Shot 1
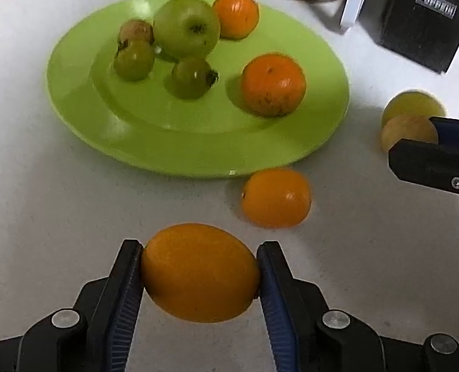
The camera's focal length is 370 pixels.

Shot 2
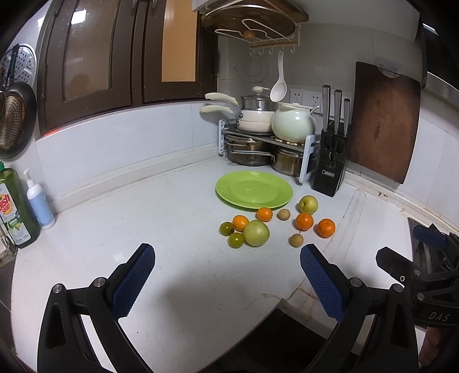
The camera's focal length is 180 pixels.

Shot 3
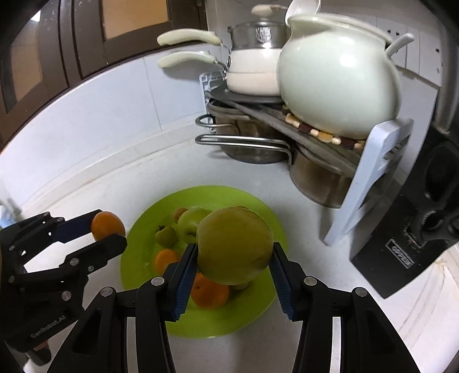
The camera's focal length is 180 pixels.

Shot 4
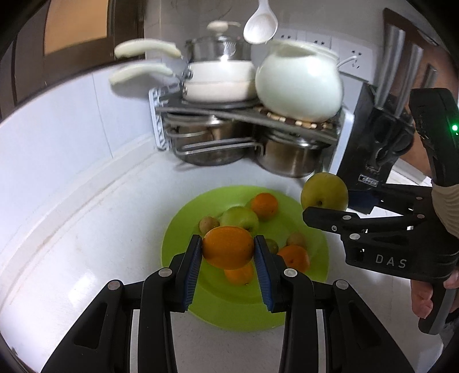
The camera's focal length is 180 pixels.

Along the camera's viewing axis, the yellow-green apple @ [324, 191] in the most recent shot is 14.4 centimeters out.
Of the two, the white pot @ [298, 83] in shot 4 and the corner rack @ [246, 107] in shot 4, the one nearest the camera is the white pot.
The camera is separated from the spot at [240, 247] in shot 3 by 9.2 centimeters.
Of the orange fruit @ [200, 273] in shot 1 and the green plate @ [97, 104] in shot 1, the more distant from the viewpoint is the green plate.
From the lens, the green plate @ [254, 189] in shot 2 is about 52.0 centimeters away.
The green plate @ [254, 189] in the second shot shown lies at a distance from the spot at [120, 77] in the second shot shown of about 61.0 centimeters.
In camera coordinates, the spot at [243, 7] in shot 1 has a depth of 27.5 centimeters.
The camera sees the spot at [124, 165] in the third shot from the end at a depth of 53.3 centimeters.
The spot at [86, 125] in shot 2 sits 38.2 centimeters from the camera.
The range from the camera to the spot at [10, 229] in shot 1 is 17.4 centimeters.
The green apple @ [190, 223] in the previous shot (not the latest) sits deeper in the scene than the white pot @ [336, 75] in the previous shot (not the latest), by 9.2 centimeters.
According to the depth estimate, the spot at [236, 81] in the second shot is 67.2 centimeters from the camera.
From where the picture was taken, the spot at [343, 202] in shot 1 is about 21.6 centimeters away.
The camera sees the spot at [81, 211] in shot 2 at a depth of 40.1 centimeters.
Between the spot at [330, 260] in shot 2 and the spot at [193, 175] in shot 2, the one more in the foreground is the spot at [330, 260] in shot 2.
